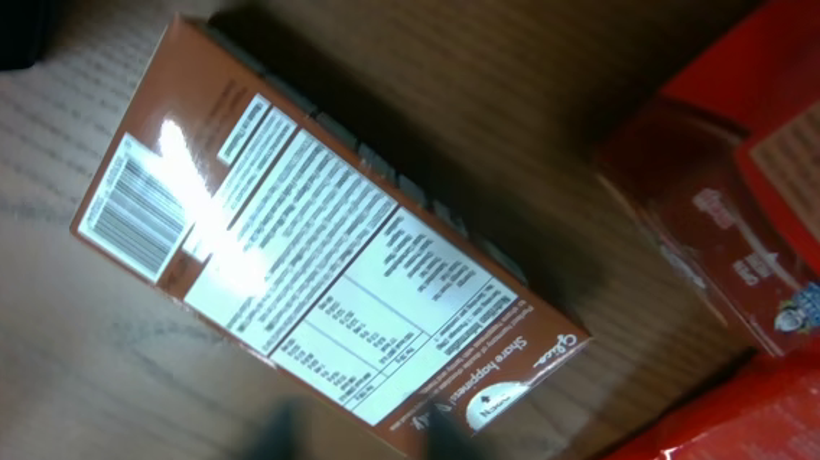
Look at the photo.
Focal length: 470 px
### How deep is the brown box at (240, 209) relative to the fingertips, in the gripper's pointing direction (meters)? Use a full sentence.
The approach-axis offset between the TCP and the brown box at (240, 209) is 0.056 meters.

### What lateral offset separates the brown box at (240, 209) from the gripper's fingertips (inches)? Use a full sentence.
Lining my fingers up with the brown box at (240, 209) takes a sideways move of 1.3 inches left.

